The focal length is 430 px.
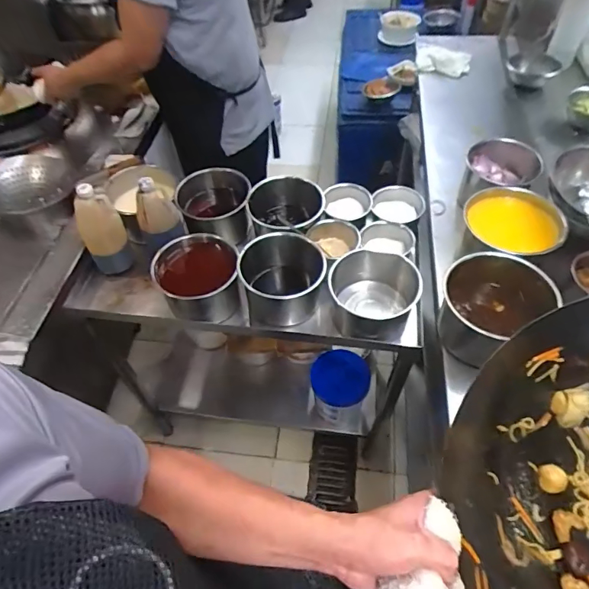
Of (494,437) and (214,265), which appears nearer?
(494,437)

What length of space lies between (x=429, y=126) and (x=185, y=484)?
1.274 metres

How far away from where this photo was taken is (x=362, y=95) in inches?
75.33

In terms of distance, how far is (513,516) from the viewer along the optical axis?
0.508 m

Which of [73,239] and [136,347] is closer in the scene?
[73,239]

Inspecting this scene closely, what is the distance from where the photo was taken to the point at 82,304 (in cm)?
93.4

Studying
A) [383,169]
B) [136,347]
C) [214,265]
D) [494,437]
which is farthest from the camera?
[383,169]

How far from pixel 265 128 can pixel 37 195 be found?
707mm

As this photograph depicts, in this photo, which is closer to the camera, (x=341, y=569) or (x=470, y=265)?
(x=341, y=569)

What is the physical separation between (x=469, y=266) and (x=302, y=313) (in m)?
0.352

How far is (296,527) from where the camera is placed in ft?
1.320

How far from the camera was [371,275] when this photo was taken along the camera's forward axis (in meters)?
0.971

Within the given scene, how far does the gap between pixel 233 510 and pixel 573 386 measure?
426 mm

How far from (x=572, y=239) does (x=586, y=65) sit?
87.7 centimetres

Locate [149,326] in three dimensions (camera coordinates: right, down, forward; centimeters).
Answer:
(-60.4, 13.5, 180.1)

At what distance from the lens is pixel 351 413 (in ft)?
4.562

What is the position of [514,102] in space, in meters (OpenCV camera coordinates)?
(0.658, -0.574, 1.289)

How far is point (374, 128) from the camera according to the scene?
6.460 feet

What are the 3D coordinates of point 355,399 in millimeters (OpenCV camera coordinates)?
(174, 297, 1222)

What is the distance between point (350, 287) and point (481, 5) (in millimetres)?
2033

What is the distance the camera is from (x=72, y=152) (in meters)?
1.422

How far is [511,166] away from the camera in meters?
1.041

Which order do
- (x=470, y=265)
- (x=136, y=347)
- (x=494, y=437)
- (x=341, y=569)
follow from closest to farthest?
(x=341, y=569) → (x=494, y=437) → (x=470, y=265) → (x=136, y=347)
